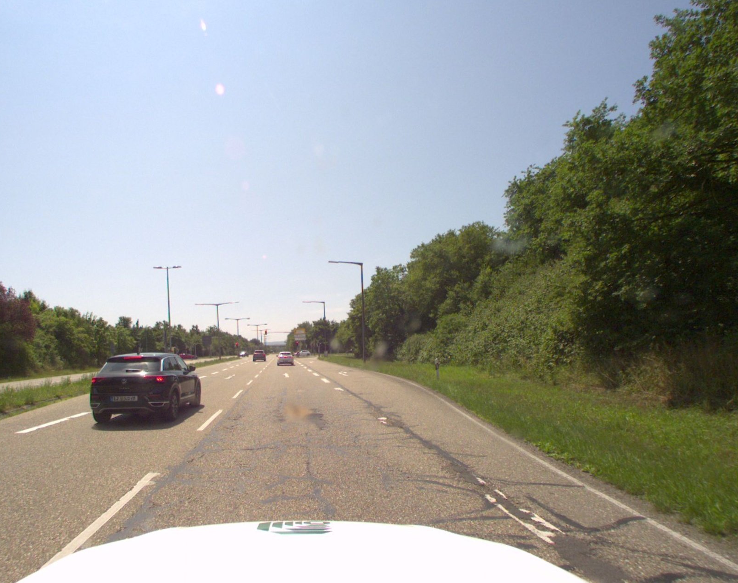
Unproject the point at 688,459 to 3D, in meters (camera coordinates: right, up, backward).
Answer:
(3.63, -1.97, -5.77)

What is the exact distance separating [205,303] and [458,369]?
1968 inches

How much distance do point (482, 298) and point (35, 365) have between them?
4050cm

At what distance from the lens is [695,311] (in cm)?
1457

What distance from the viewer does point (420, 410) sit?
35.6ft

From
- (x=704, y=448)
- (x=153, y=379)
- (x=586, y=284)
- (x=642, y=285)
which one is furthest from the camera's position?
(x=586, y=284)

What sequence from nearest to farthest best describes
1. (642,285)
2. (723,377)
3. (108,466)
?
(108,466) → (723,377) → (642,285)

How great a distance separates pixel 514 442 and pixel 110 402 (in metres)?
7.27

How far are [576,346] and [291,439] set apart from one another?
42.3 feet

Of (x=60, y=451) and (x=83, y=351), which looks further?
(x=83, y=351)

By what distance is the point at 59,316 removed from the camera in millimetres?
47092

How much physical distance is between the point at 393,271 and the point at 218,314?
29.5m

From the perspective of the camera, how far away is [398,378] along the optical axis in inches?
856

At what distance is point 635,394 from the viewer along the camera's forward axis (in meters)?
13.3

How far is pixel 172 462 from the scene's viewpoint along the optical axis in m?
5.49

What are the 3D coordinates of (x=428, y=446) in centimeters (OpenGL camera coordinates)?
(86, -236, -692)

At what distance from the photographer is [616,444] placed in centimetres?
664

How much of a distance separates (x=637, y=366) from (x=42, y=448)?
1462cm

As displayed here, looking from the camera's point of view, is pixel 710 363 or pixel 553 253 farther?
pixel 553 253

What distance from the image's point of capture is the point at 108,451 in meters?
5.92

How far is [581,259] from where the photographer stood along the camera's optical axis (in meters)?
13.5

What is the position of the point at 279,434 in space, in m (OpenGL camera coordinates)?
(-1.65, -2.56, -7.76)

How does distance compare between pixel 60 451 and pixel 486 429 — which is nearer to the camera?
pixel 60 451
